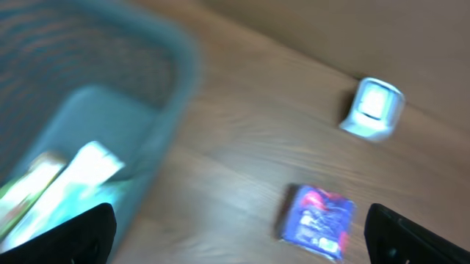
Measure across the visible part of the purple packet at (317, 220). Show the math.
Physical size ≈ 13.1 cm
Edges: (289, 209), (348, 232)
Size in pixels = √((348 - 289)² + (232 - 209)²) = 63 px
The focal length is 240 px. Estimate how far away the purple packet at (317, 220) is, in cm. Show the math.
Distance from the camera = focal length · physical size / size in pixels = 240 · 13.1 / 63 = 49.9 cm
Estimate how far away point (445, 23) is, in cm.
45.3
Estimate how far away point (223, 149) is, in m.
0.55
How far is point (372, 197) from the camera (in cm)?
58.2
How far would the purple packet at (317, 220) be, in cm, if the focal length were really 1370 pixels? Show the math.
Distance from the camera = focal length · physical size / size in pixels = 1370 · 13.1 / 63 = 284.9 cm
